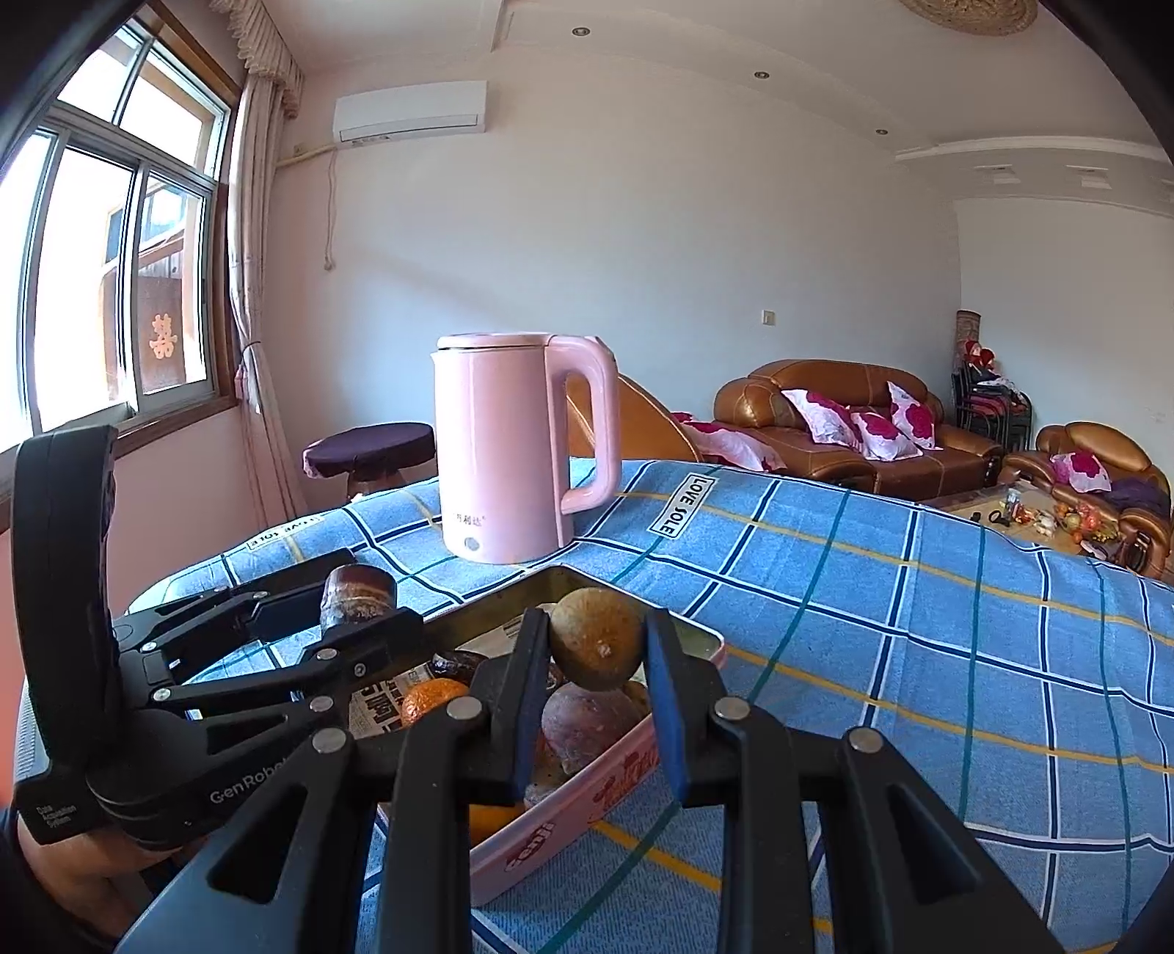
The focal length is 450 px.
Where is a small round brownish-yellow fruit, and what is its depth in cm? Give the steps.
Location: (596, 637)
Edges: (595, 587), (598, 690)
Apparent span = √((598 - 595)² + (690 - 587)²) = 103 px
True span ≈ 2.7 cm
Depth = focal length × true span / apparent span = 450 × 2.7 / 103 = 11.8 cm
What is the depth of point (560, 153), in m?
1.879
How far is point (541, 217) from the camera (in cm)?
200.2
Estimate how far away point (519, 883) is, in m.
0.147
